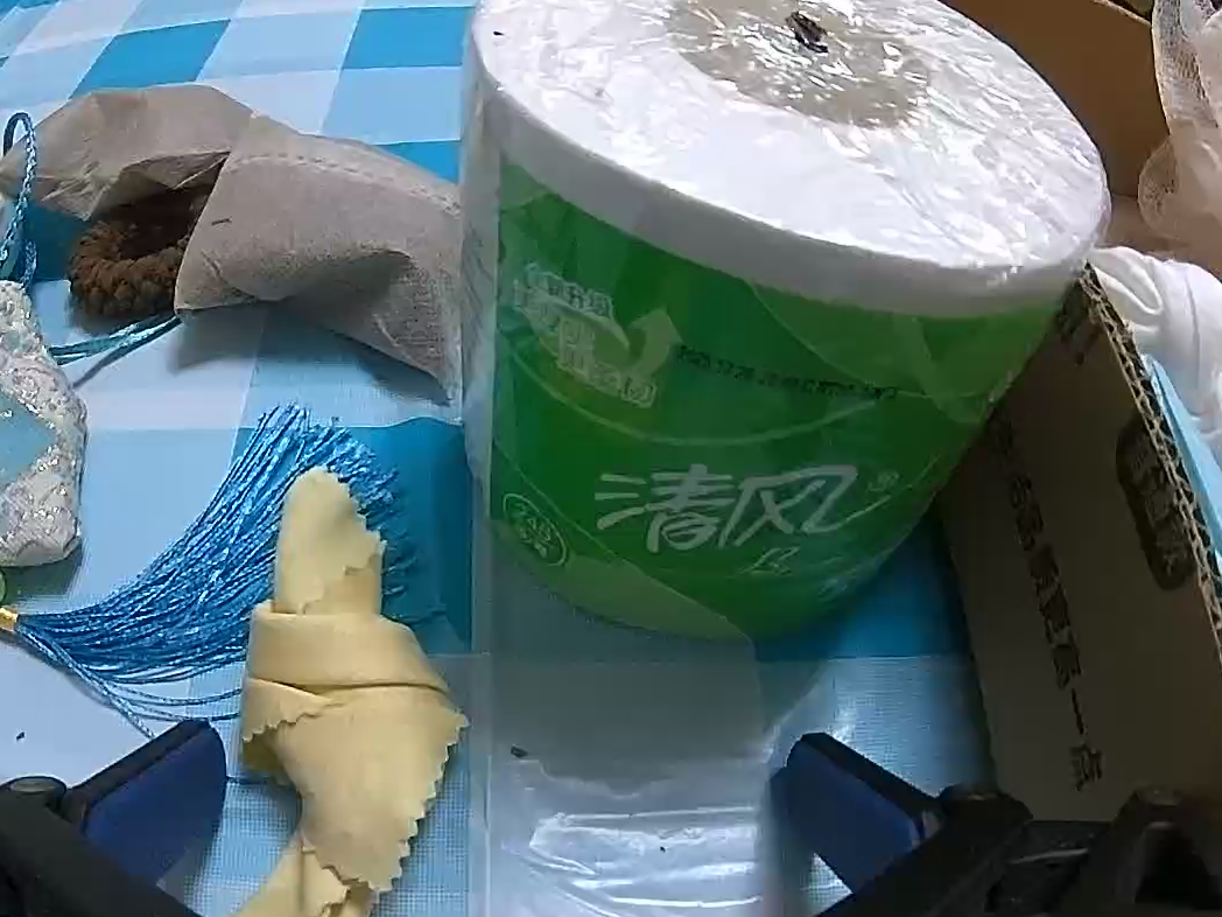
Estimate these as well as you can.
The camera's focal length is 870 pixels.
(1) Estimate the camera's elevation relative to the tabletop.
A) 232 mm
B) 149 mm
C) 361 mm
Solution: B
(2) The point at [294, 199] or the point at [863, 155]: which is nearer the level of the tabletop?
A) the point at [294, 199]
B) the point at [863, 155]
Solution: A
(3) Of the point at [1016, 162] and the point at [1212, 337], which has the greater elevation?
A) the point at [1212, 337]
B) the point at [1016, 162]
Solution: B
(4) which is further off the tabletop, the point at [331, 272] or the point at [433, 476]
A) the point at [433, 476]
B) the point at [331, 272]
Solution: B
